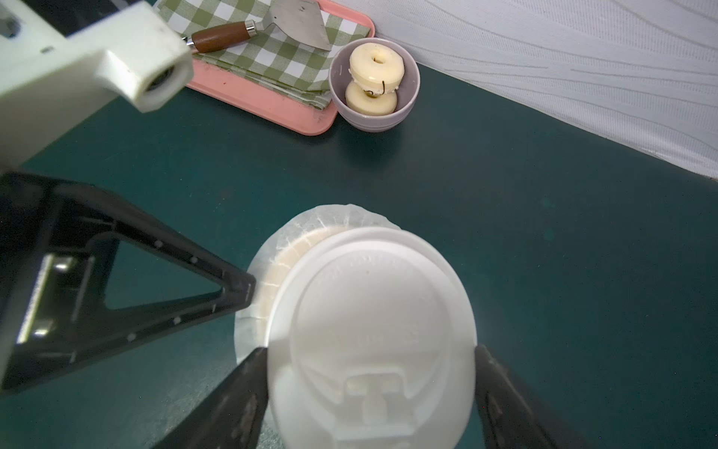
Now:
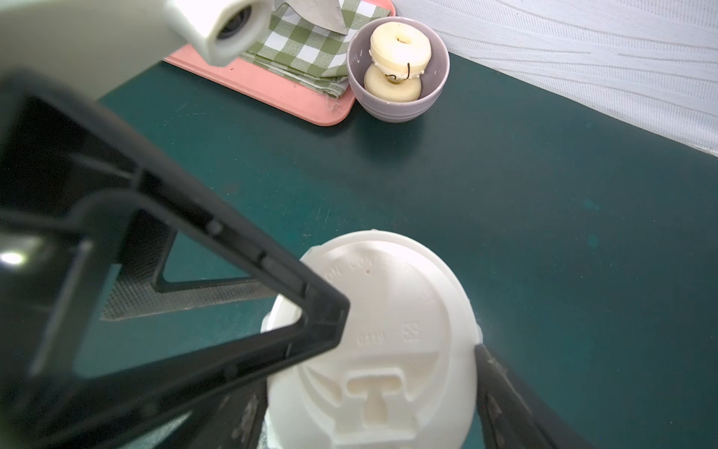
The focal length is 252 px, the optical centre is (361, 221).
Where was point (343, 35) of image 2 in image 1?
[327, 51]
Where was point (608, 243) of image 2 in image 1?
[563, 237]
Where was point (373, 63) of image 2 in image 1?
[352, 80]
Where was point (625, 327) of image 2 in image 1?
[575, 310]
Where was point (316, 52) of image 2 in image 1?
[303, 67]
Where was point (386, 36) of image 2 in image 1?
[364, 57]
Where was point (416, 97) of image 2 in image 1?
[392, 109]
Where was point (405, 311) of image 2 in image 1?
moved
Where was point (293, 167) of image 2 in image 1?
[283, 174]
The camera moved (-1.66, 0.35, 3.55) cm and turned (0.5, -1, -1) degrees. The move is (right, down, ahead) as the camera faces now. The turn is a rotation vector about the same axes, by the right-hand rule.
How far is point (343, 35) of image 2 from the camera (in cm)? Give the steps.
In image 1: (327, 51)
Lens distortion: small, but non-square pixels can throw off triangulation
Depth ≈ 37.4 cm
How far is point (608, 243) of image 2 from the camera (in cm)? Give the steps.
In image 1: (563, 237)
Lens distortion: small
Without the rotation = (563, 237) rotated by (-0.5, 1, 1) degrees = (570, 243)
Parallax in x = 570 − 608 = -38 px
Pixels from centre = 570 − 361 = 209 px
Depth = (focal length × move right − pixels from centre × move ahead) ÷ parallax = (252 × (-1.66) − 209 × 3.55) ÷ (-38) = (-418.32 − 741.95) ÷ (-38) = -1160.27 ÷ (-38) = 30.5 cm
